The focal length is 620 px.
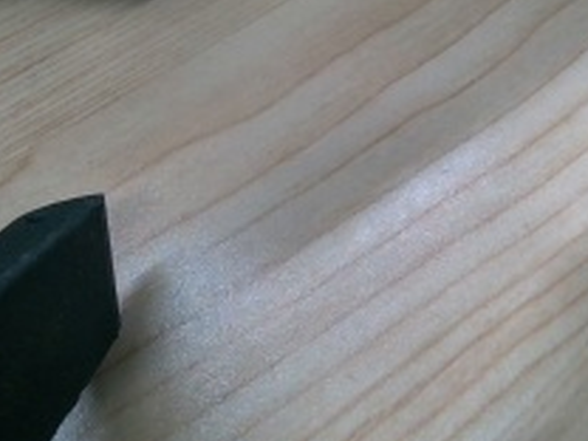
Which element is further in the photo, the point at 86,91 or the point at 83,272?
the point at 86,91

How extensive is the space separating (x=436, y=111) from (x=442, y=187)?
2.1 centimetres

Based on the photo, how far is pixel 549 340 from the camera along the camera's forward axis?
0.116 metres

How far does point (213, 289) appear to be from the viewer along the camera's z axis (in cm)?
12.3

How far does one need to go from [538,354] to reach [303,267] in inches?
1.88

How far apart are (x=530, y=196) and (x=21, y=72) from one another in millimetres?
124

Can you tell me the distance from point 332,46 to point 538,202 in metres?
0.063

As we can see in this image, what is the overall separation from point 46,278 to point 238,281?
1.98 inches

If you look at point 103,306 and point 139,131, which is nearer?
point 103,306

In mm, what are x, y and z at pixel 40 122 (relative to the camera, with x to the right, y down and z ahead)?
(-59, -23, 145)

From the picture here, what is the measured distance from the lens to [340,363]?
4.55 inches

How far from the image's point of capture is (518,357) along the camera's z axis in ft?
0.376

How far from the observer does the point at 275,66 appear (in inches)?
5.91

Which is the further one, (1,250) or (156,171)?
(156,171)

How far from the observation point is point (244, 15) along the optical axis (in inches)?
6.22

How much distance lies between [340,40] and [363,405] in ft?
0.291

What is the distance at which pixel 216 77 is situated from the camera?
0.149 m

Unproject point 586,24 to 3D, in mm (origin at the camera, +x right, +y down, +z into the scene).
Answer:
(75, -50, 151)

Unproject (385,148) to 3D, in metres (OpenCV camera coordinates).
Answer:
(0.021, -0.016, 0.137)

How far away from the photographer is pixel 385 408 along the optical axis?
0.112m

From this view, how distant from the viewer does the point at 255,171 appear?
13.6 cm
